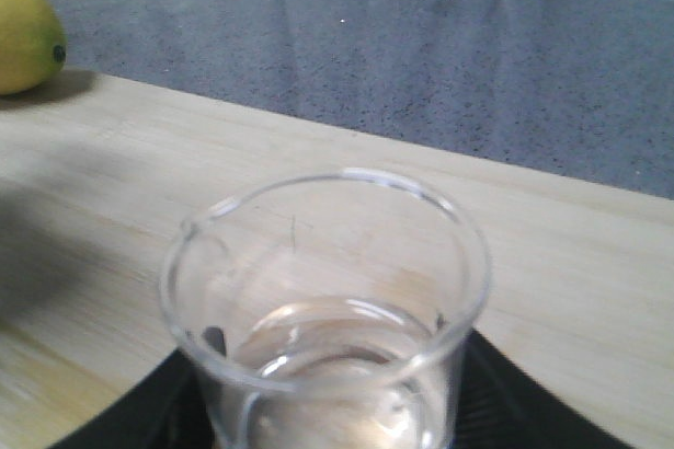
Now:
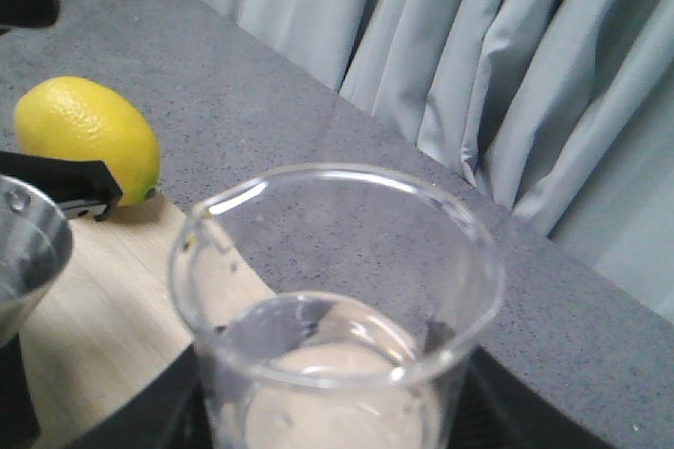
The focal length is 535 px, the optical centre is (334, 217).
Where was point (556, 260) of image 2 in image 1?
[564, 2]
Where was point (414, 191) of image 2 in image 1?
moved
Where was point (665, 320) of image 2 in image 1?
out of view
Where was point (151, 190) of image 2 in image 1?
[58, 47]
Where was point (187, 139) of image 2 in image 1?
[120, 42]
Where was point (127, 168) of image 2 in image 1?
[13, 22]
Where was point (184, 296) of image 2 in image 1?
moved
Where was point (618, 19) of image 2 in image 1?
out of view
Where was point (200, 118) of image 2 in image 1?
[130, 25]
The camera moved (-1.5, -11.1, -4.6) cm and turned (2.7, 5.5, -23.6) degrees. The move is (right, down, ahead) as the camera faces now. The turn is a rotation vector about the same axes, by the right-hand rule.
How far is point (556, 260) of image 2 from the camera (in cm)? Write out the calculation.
In image 1: (564, 2)
Lens distortion: small
Corrected for the turn = (564, 2) rotated by (-2.7, -5.5, 23.6) degrees = (561, 131)
Disparity in y = 131 − 260 = -129 px
Pixels from centre = 131 − 217 = -86 px
Depth = (focal length × move down − pixels from centre × move ahead) ÷ disparity = (535 × (-11.1) − (-86) × (-4.6)) ÷ (-129) = (-5938.5 − 395.6) ÷ (-129) = -6334.1 ÷ (-129) = 49.1 cm
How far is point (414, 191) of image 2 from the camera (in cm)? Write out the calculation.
In image 1: it moved, so can't triangulate
Depth ≈ 11.0 cm
